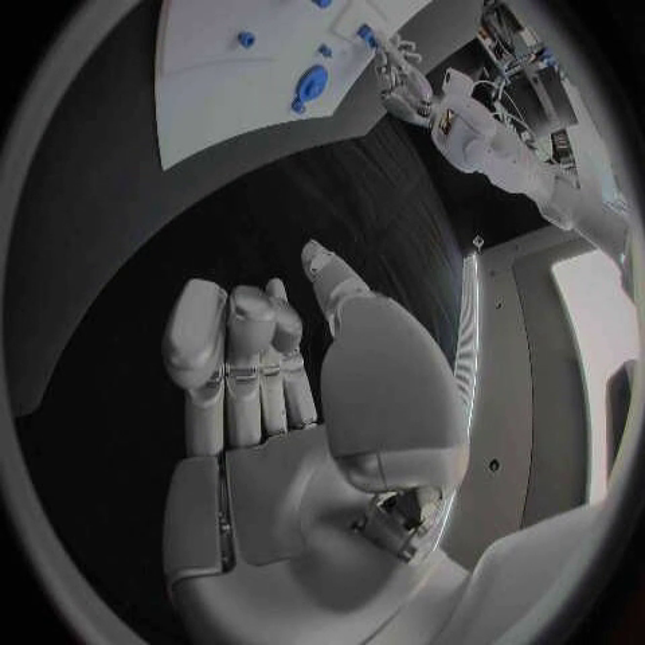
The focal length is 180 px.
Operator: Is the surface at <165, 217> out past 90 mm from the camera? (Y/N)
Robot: Y
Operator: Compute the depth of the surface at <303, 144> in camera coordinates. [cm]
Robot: 38.3 cm
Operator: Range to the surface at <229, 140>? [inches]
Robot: 8.1 in
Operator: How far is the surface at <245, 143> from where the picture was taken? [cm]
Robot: 23.8 cm
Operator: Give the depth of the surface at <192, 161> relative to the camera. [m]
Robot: 0.182 m
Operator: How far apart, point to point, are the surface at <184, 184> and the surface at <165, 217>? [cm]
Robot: 5.6 cm
